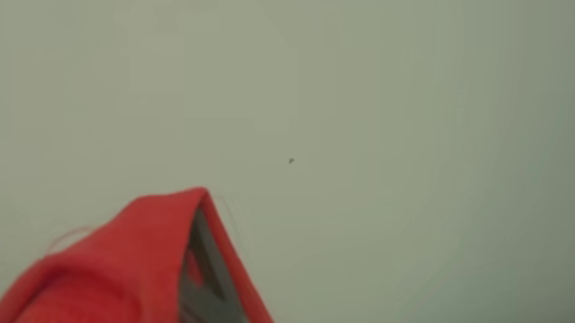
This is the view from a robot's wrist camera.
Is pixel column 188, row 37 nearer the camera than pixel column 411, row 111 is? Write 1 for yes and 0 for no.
1
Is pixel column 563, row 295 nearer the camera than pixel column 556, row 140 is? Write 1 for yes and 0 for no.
0
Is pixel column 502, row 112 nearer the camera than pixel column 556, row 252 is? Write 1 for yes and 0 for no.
1
